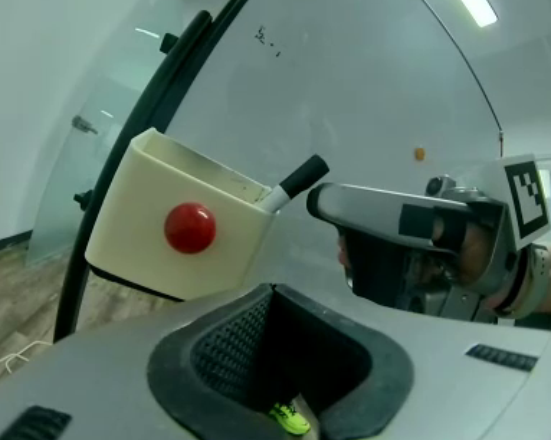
From the camera's viewpoint, the farther of the cream box seen at x=134, y=212 and the whiteboard seen at x=386, y=58 is the whiteboard.
The marker seen at x=297, y=177 sits 16.7 cm from the camera.
The actual distance between the spot at pixel x=170, y=15 and the whiteboard seen at x=386, y=58 is close to 212.9 cm.
The red ball seen at x=189, y=226 has a depth from the camera of 12.0 cm.
The camera sees the spot at pixel x=322, y=148 at a depth of 29.9 cm.
